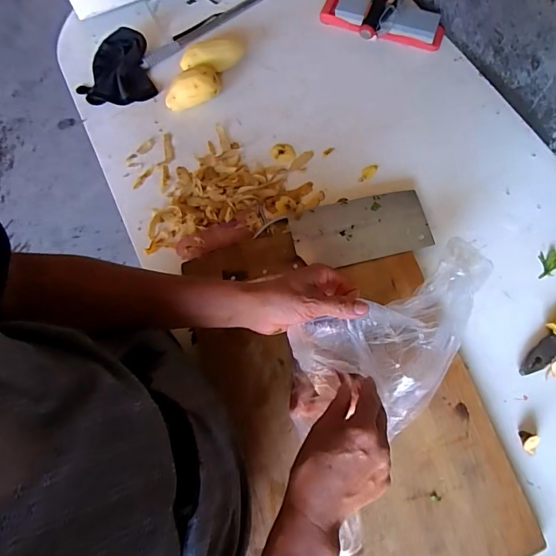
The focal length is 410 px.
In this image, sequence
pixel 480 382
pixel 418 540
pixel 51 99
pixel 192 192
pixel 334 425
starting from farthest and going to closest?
pixel 51 99 > pixel 192 192 > pixel 480 382 > pixel 418 540 > pixel 334 425

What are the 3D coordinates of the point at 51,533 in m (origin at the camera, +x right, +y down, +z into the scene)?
(-0.123, 0.139, 0.259)

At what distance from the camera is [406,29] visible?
70.0 centimetres

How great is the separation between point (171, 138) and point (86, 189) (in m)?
1.087

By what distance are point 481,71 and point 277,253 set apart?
20.74 inches

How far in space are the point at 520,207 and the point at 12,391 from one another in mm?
676

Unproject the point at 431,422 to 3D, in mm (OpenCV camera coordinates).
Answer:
(200, 183, 527)

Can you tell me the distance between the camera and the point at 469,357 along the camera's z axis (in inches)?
22.04

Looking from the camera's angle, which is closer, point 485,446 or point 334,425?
point 334,425

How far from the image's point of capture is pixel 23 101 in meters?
1.810

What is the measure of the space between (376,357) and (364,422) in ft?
0.304

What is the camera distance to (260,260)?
0.608 meters

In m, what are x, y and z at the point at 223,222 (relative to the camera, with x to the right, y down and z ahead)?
(-0.082, -0.091, 0.643)

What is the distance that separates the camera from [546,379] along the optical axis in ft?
1.782

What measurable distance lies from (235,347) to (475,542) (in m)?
0.371

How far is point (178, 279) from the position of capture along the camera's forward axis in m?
0.459

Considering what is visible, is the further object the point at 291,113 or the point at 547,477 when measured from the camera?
the point at 291,113

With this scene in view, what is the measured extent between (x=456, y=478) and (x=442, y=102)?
23.26 inches

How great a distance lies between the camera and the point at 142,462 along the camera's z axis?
32.4cm

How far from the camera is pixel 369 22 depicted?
2.216 feet

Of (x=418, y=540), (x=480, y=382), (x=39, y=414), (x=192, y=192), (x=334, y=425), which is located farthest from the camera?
(x=192, y=192)

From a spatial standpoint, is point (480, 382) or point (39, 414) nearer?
point (39, 414)

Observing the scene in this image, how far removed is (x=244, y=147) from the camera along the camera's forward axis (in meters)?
0.690
